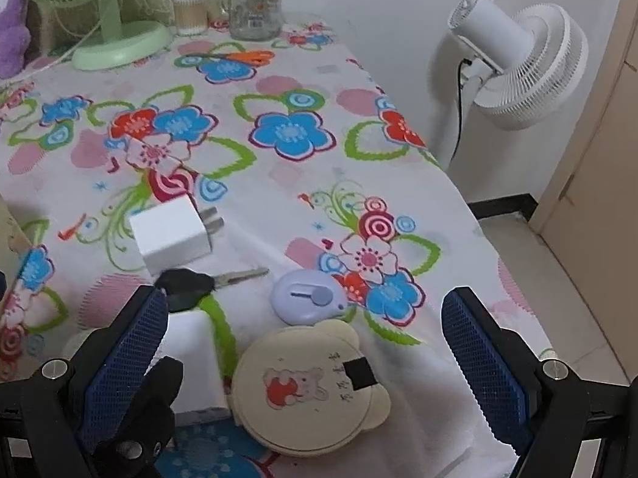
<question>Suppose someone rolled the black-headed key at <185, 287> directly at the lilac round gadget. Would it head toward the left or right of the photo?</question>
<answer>right</answer>
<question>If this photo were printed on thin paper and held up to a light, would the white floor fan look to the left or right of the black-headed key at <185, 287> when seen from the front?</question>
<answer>right</answer>
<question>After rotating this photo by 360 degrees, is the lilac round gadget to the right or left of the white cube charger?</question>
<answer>right</answer>
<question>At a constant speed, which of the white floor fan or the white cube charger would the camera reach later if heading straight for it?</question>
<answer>the white floor fan</answer>
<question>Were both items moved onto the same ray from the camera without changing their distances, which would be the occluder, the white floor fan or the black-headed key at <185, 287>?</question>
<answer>the black-headed key</answer>
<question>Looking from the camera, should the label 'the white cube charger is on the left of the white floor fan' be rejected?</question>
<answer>no</answer>
